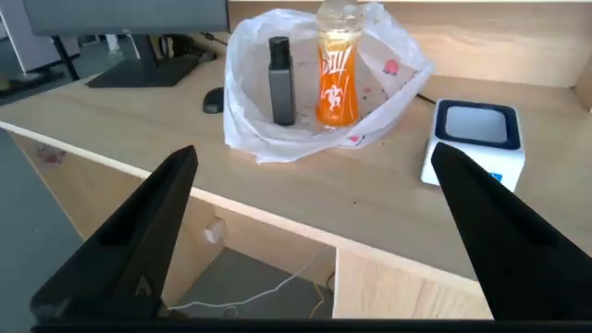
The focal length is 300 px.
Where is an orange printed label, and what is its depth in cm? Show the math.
Pixel: (338, 114)
Edges: (320, 84), (354, 84)
Size in pixels = 354 − 320 = 34 px
Real size ≈ 5.2 cm
Depth = focal length × real size / size in pixels = 300 × 5.2 / 34 = 45.9 cm
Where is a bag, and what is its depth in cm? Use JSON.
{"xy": [393, 67], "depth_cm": 54.3}
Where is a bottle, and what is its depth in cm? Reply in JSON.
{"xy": [339, 18], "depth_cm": 40.0}
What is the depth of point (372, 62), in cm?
56.5
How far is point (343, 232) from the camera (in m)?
0.345
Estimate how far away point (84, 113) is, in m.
0.654
